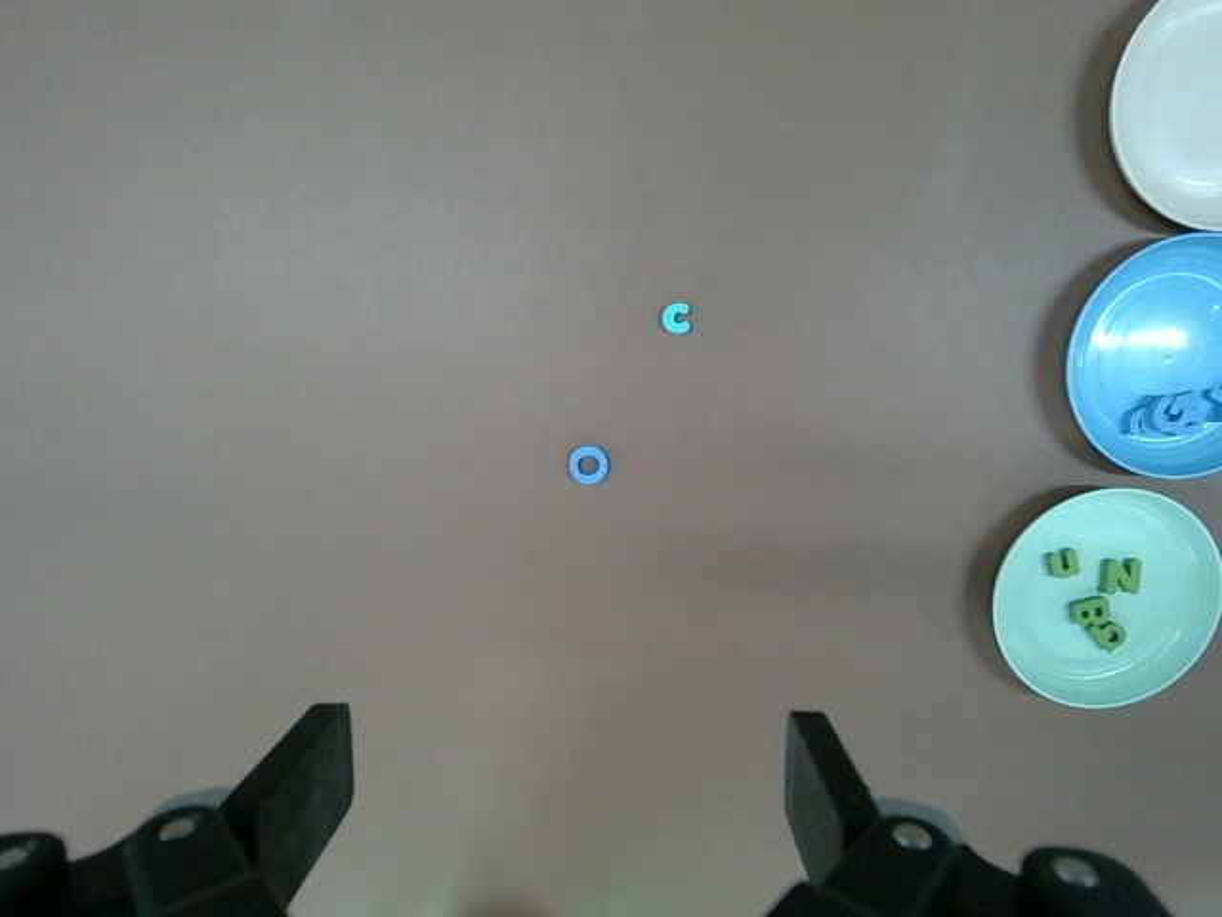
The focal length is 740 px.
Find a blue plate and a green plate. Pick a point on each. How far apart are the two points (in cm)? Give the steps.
Blue plate: at (1142, 367), depth: about 61.7 cm
Green plate: at (1165, 606), depth: about 65.0 cm
Offset in the image plane: about 21.2 cm
Depth offset = 65.0 - 61.7 = 3.3 cm
Straight-line distance = sqrt(offset in the image plane^2 + depth offset^2) = sqrt(21.2^2 + 3.3^2) = 21.5 cm
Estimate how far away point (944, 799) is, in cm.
68.9
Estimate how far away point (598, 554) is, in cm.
65.1
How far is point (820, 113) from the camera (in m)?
0.59
